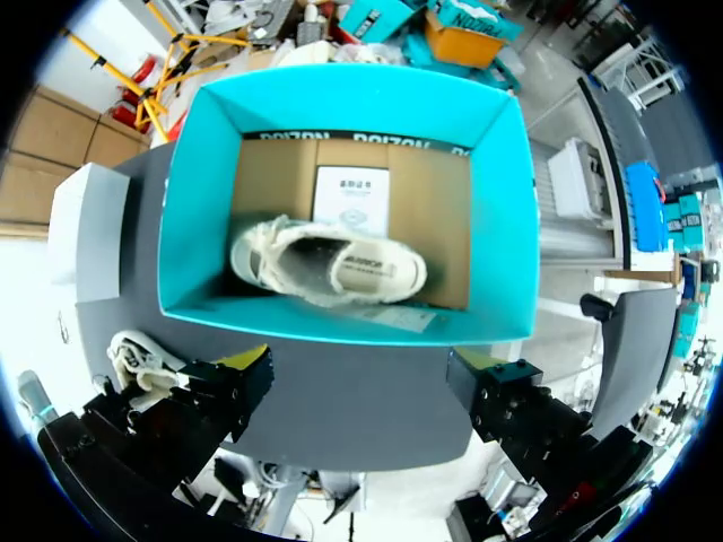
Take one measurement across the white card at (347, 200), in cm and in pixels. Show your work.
Real span ≈ 11.1 cm
Edge pixels: (314, 198), (389, 203)
Span in the image = √((389 − 314)² + (203 − 198)²) = 75 px
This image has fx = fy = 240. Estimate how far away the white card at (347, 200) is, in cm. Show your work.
Distance = focal length × real span ÷ span in the image = 240 × 11.1 ÷ 75 = 35.5 cm
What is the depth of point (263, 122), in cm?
29.0
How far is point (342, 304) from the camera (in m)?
0.271
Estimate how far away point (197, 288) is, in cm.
26.2
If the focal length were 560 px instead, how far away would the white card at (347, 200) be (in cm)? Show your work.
Distance = focal length × real span ÷ span in the image = 560 × 11.1 ÷ 75 = 82.9 cm
